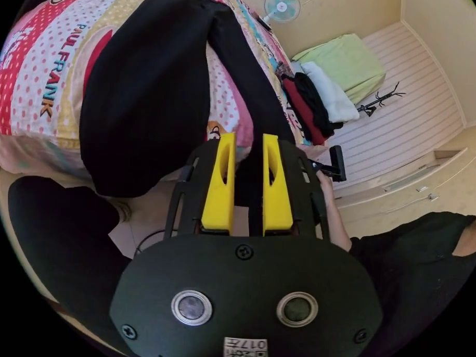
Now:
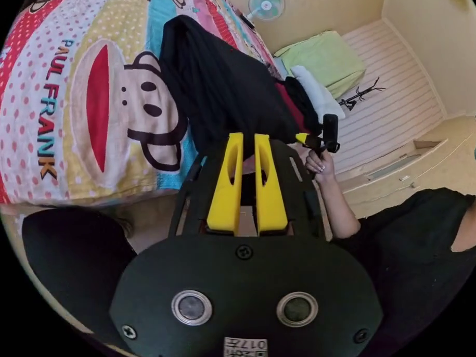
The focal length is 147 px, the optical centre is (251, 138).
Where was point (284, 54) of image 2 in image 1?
[303, 57]
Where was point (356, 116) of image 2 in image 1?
[375, 124]
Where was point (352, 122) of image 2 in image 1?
[371, 130]
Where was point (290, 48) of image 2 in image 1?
[309, 52]
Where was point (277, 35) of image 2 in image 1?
[295, 38]
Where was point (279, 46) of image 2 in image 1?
[297, 50]
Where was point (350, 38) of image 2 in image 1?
[370, 42]
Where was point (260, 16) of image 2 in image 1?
[277, 19]
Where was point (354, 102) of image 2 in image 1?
[373, 108]
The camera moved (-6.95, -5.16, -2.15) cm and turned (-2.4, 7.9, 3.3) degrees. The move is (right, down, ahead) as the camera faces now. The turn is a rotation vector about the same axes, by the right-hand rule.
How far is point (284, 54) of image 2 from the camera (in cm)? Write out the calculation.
Match in image 1: (303, 57)
Lens distortion: too large to triangulate
Depth by eye ~ 200.8 cm
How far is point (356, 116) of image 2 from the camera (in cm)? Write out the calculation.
Match in image 1: (375, 124)
Lens distortion: too large to triangulate
Depth by eye ~ 189.3 cm
